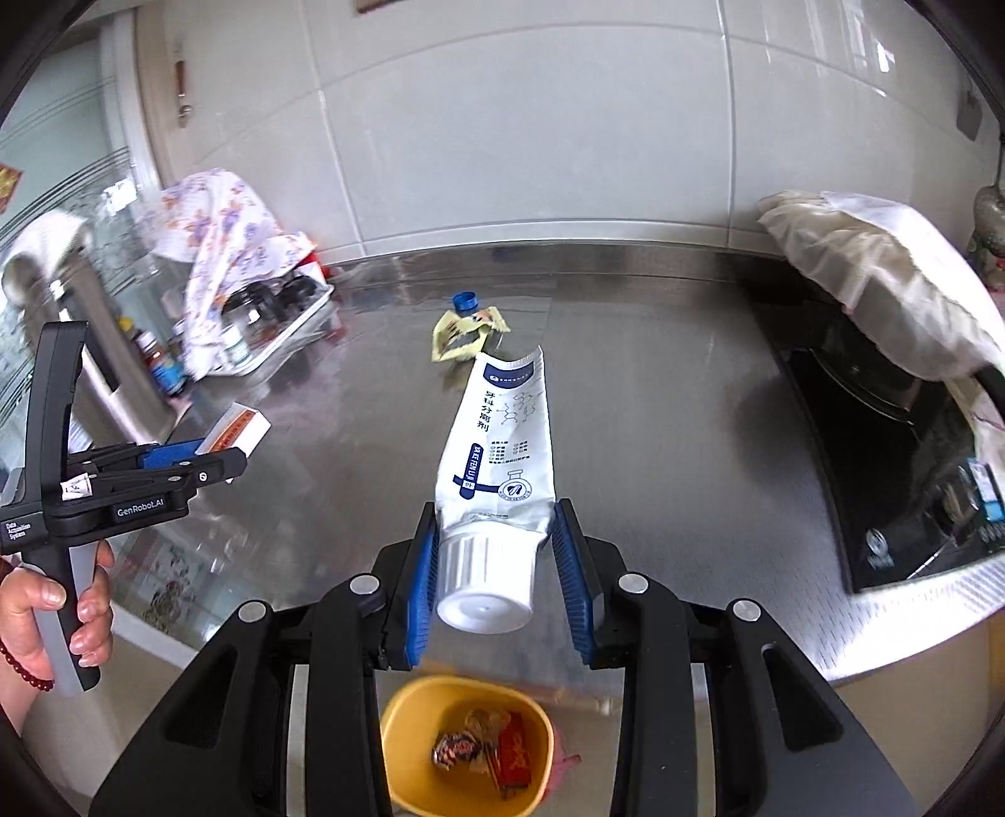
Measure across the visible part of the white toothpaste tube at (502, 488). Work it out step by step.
Actual size ~ 4.1 cm
Edge pixels: (436, 475), (557, 500)
Size in pixels = sqrt((557 - 436)**2 + (500 - 475)**2) = 124 px
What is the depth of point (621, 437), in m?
0.300
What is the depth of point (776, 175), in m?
0.354
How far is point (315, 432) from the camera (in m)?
0.362
